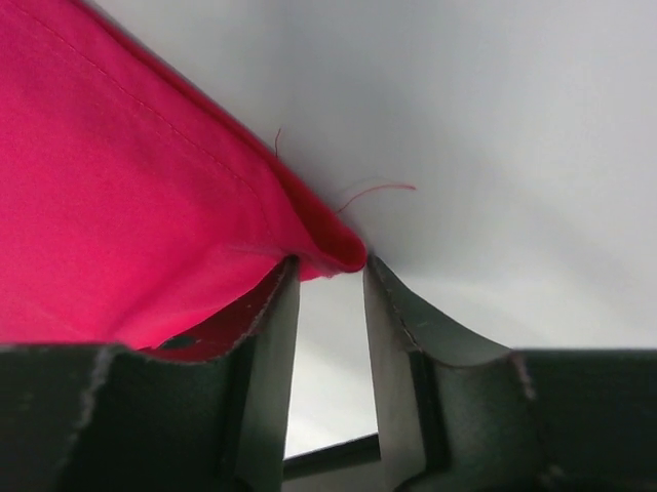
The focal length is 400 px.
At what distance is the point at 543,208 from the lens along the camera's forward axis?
13.8cm

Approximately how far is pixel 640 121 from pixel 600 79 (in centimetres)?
1.8

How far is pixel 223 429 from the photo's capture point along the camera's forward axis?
2.64 inches

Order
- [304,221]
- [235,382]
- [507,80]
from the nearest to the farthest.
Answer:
1. [235,382]
2. [507,80]
3. [304,221]

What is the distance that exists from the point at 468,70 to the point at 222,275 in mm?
122

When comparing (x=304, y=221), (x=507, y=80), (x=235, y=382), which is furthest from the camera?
(x=304, y=221)

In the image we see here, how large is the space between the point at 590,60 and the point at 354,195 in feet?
0.27

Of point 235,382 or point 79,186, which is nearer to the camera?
point 235,382

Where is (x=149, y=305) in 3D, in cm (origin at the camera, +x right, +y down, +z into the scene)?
(-9.3, 3.0, 19.7)

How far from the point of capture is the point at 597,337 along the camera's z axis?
16.6 cm

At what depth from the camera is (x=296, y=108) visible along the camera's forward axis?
5.28 inches

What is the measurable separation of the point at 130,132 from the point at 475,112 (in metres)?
0.12

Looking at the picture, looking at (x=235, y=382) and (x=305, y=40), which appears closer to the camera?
(x=235, y=382)

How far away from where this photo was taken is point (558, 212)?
13.7cm

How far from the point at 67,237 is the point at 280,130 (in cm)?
12.1

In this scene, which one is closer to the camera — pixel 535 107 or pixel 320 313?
pixel 535 107

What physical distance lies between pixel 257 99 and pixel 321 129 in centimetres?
2.4

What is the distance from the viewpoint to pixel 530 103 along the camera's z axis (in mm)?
118

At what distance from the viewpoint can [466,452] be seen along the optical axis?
5.1cm

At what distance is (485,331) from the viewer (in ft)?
0.59

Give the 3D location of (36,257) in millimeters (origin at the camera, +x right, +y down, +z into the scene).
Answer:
(-150, 6, 196)

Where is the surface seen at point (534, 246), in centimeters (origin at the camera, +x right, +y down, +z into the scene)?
(7.4, 0.0, 14.8)

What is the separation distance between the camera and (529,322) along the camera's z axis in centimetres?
17.2
